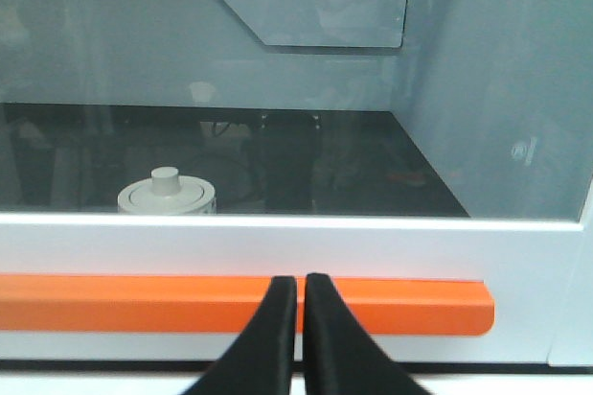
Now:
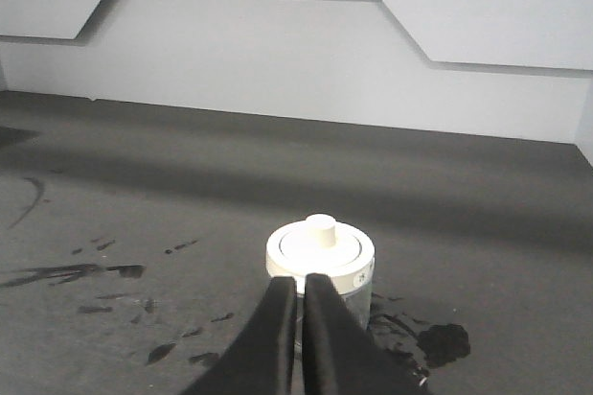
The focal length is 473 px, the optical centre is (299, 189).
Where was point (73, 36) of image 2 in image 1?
out of view
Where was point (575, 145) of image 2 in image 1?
[390, 112]
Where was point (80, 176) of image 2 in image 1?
out of view
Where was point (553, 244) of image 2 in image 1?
[369, 185]
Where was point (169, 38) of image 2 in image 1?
out of view
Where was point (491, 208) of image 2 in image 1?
[324, 165]
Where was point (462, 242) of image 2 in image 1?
[299, 192]
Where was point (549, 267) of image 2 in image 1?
[366, 201]
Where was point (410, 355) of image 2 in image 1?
hidden
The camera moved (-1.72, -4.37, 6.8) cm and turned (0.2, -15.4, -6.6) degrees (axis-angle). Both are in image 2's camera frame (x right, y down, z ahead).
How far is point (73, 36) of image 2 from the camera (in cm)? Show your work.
In image 1: out of view, so can't triangulate
Depth by eye ≈ 100.1 cm
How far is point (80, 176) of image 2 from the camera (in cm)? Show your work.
In image 1: out of view, so can't triangulate
Depth by eye ≈ 67.1 cm
